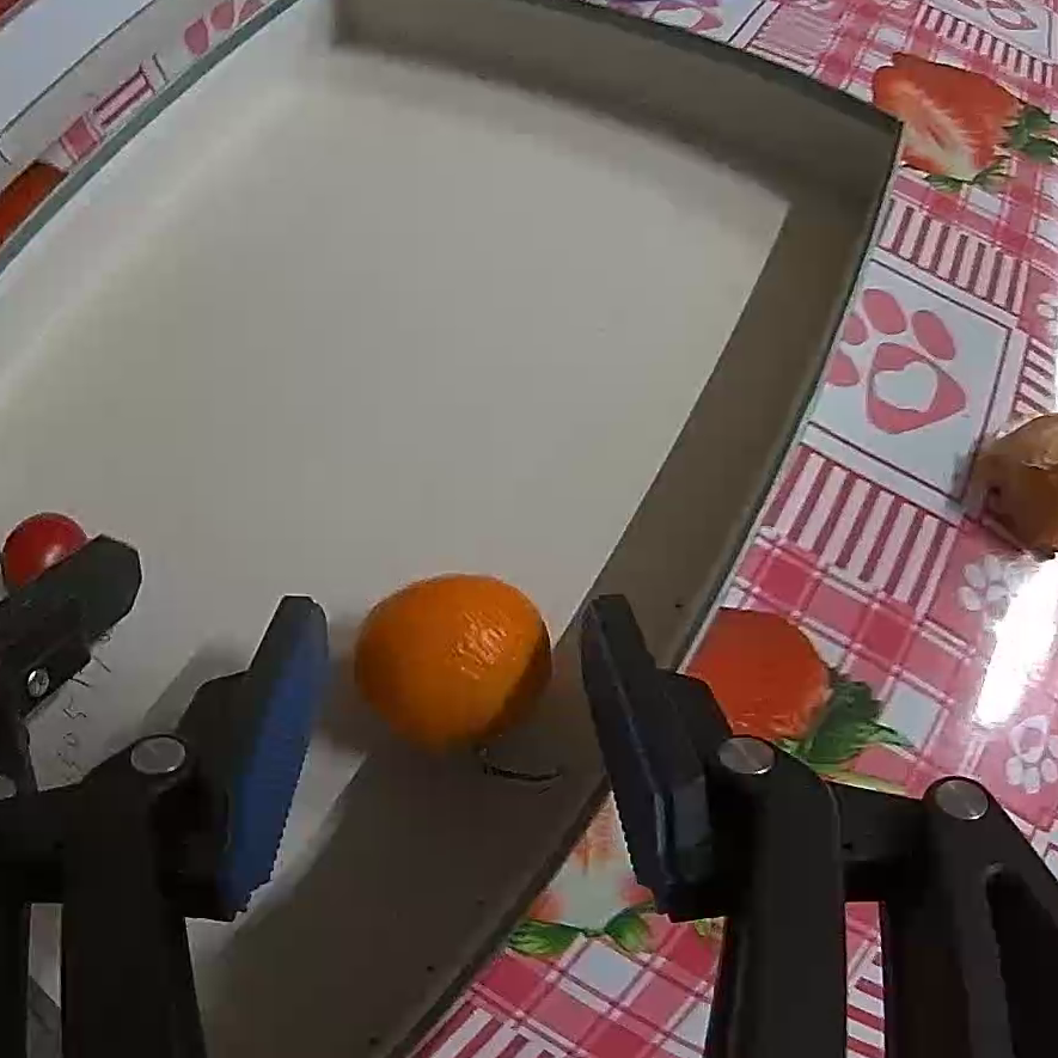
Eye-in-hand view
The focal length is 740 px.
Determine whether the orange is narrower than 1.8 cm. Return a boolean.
False

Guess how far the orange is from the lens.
12.0 cm

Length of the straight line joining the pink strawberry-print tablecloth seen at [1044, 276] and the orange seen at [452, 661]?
20.7 cm

